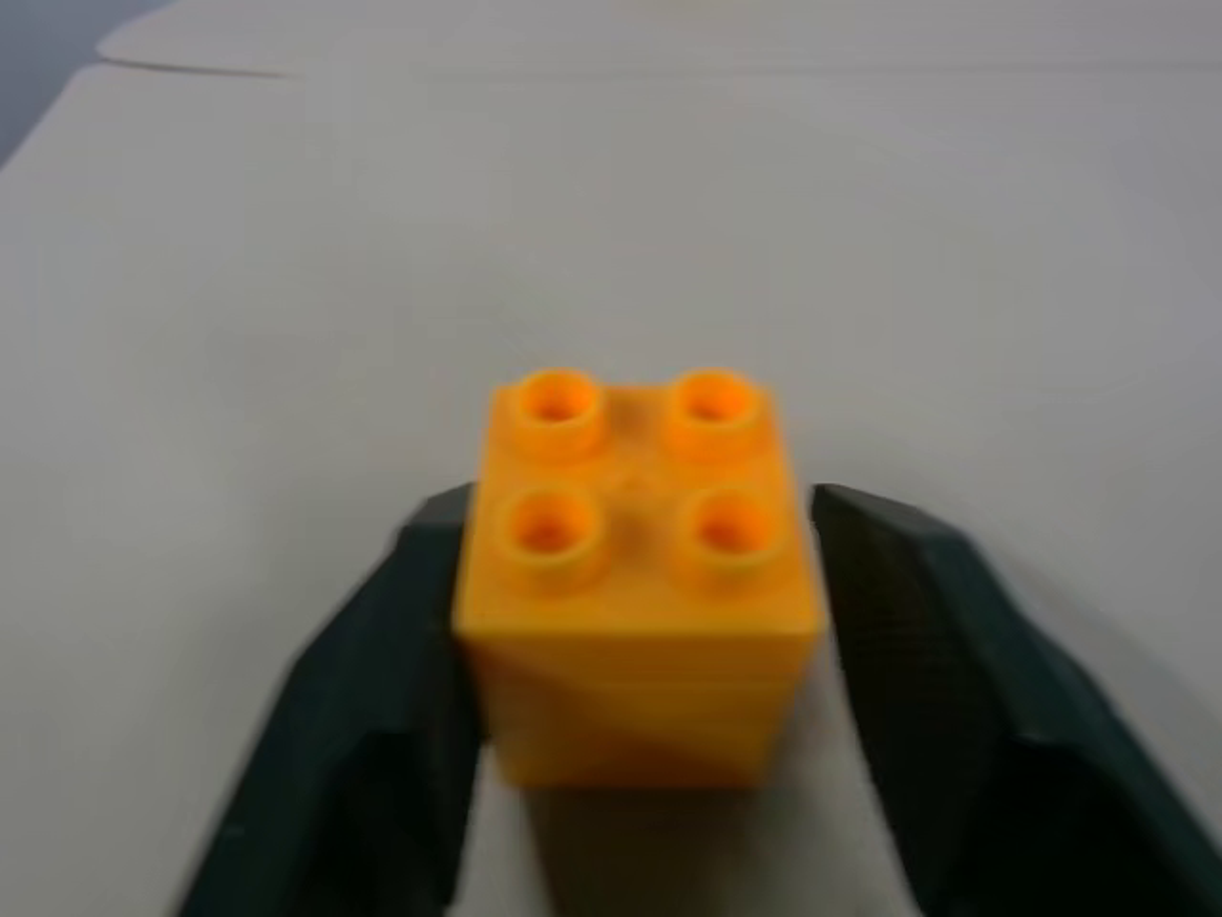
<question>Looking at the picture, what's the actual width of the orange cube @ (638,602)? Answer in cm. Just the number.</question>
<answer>3.4</answer>
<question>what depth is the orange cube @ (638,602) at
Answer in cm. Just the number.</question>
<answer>6.8</answer>
